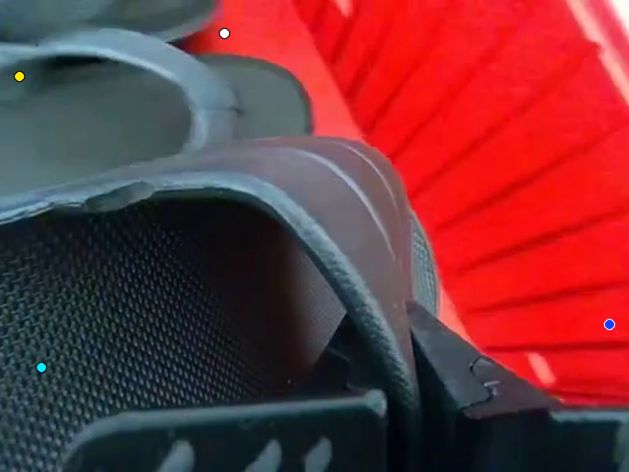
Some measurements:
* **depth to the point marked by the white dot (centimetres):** 32.1
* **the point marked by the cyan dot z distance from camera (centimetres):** 11.4
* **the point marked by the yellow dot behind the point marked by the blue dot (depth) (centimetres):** 3.9
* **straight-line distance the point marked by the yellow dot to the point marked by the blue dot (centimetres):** 32.7
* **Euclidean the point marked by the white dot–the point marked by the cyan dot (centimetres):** 27.7
